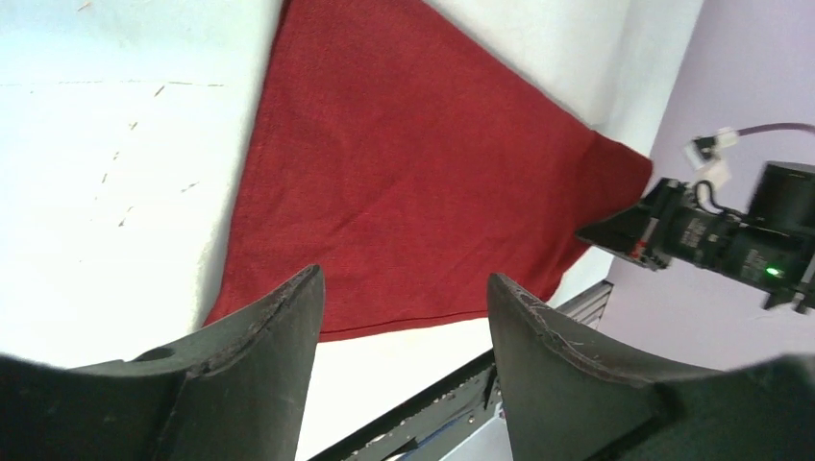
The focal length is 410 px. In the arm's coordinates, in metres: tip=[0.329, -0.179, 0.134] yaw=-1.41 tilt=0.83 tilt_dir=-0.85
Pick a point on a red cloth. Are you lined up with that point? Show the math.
Red cloth: at (426, 182)
Spot straight below the gripper: (255, 188)
Offset right in the picture ≈ 0.136 m
Offset up in the picture ≈ -0.032 m
Picture right, in the arm's axes = (cos(yaw), sin(yaw)) = (cos(-1.41), sin(-1.41)) = (0.160, -0.987)
Picture up, in the arm's axes = (-sin(yaw), cos(yaw)) = (0.987, 0.160)
Move = offset right × picture right + offset up × picture up = 0.136 × (0.160, -0.987) + (-0.032) × (0.987, 0.160) = (-0.010, -0.139) m
Goal = tip + move = (0.329, -0.179) + (-0.010, -0.139) = (0.319, -0.318) m
Distance to move = √((-0.010)² + (-0.139)²) = 0.139 m
Lined up (within 0.02 m)? 0.139 ≥ 0.02, so no
